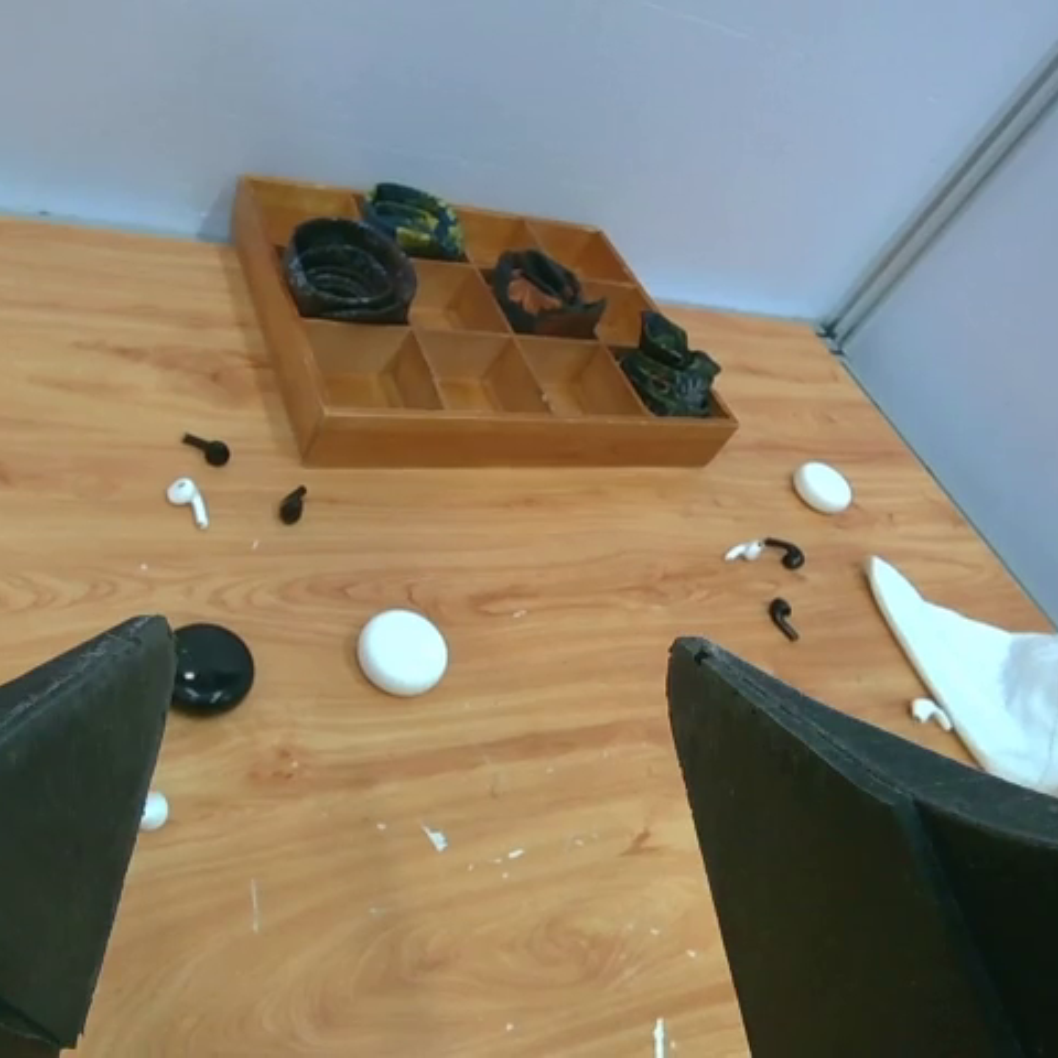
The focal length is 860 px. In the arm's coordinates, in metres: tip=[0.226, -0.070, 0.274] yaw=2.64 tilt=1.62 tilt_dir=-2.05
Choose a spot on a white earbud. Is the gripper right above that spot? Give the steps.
White earbud: at (179, 494)
Spot straight below the gripper: (195, 1021)
Error right in the image ≈ -0.063 m
Error up in the image ≈ 0.262 m
Image right, in the arm's axes = (cos(yaw), sin(yaw)) = (cos(2.64), sin(2.64)) = (-0.877, 0.481)
Image up, in the arm's axes = (-sin(yaw), cos(yaw)) = (-0.481, -0.877)
Move = error right × image right + error up × image up = -0.063 × (-0.877, 0.481) + 0.262 × (-0.481, -0.877) = (-0.071, -0.260) m
Goal = tip + move = (0.226, -0.070) + (-0.071, -0.260) = (0.155, -0.330) m
Distance to move = √((-0.071)² + (-0.260)²) = 0.270 m
Lined up (within 0.02 m)? 0.270 ≥ 0.02, so no
